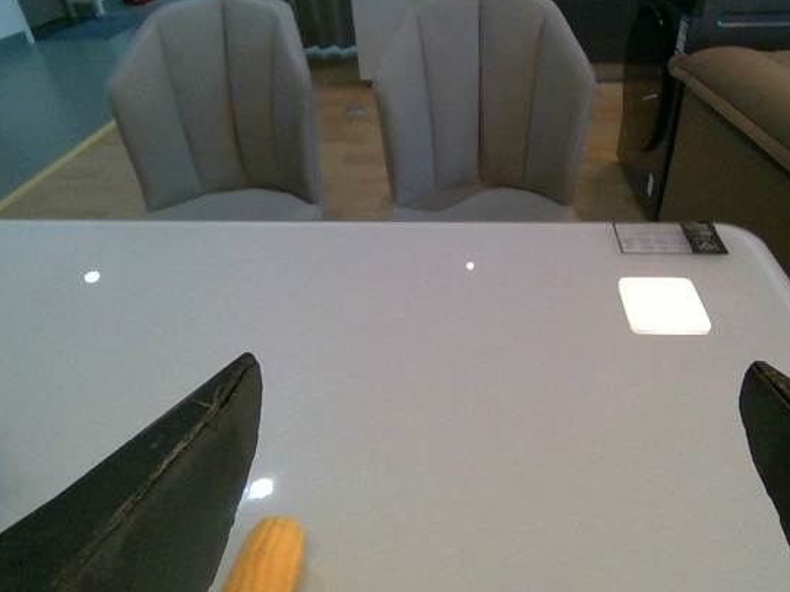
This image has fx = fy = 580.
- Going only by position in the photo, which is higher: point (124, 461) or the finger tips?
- the finger tips
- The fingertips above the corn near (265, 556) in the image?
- yes
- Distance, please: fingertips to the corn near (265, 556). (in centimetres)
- 35.6 centimeters
